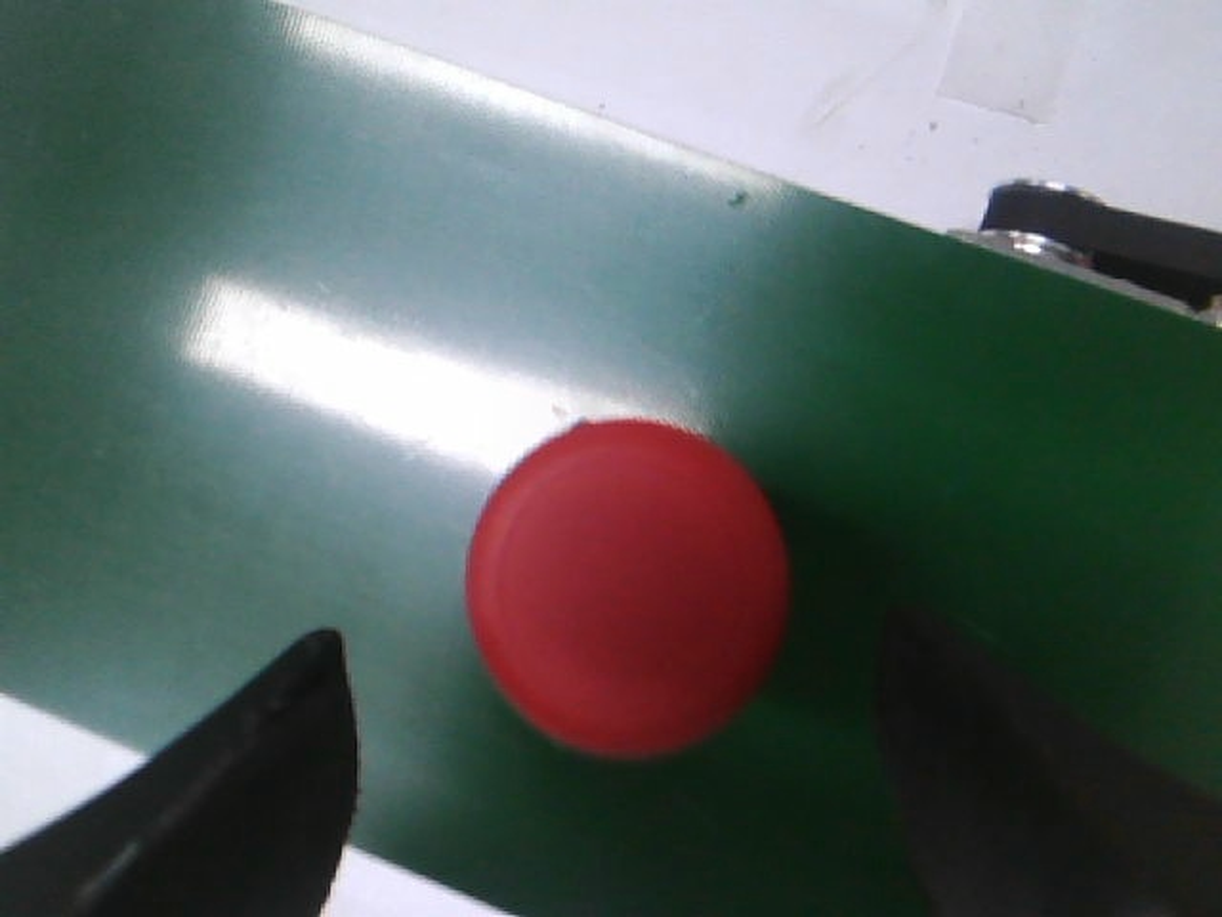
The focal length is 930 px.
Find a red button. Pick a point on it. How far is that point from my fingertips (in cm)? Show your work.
Where the fingertips would meet: at (623, 692), depth ≈ 11.7 cm
Red button: at (631, 572), depth ≈ 12.1 cm
Ahead = object depth − fingertip depth = 12.1 − 11.7 = 0.4 cm
Right of the fingertips ≈ 0.1 cm
Down from the fingertips ≈ -1.5 cm
Straight-line distance = √(ahead² + right² + down²) = √(0.4² + 0.1² + (-1.5)²) = 1.6 cm
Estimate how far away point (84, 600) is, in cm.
19.3
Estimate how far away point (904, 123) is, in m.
0.253
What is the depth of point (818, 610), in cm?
18.1
